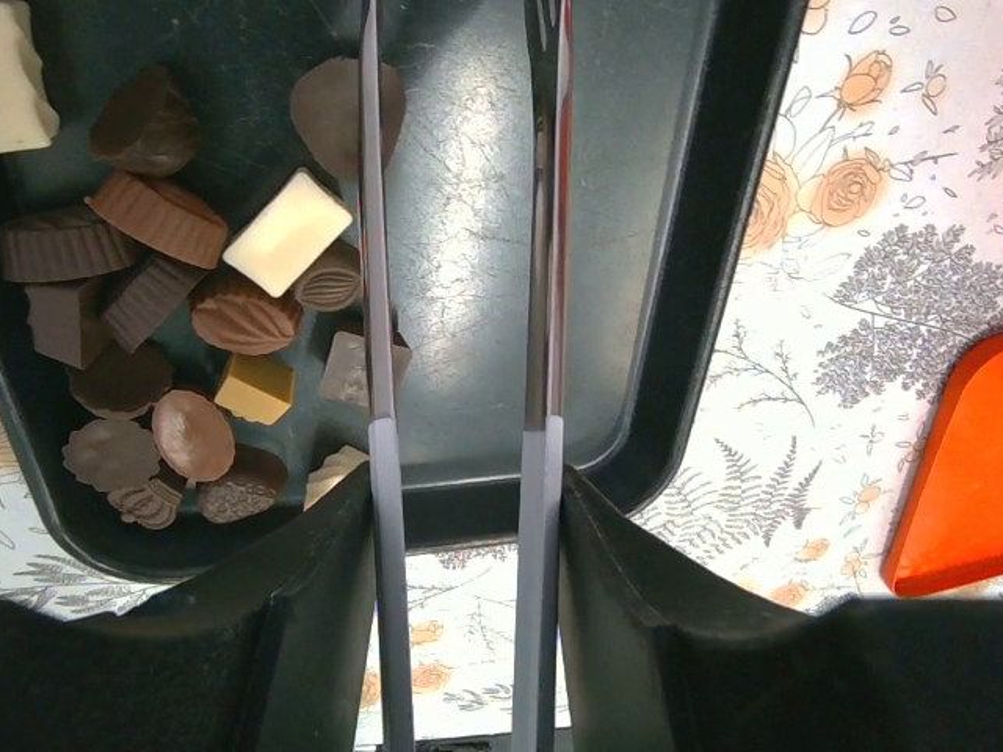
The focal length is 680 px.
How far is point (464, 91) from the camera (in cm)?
20.6
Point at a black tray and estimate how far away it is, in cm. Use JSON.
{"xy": [680, 61], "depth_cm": 21.4}
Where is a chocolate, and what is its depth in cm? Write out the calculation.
Location: (144, 140)
Opposite edges: (106, 163), (186, 99)
Span in pixels = √((186 - 106)² + (163 - 99)²) = 102 px
True span ≈ 2.7 cm
Distance from the camera = focal length · true span / span in pixels = 680 · 2.7 / 102 = 18.0 cm
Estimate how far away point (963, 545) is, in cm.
40.2
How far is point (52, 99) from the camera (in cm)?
18.3
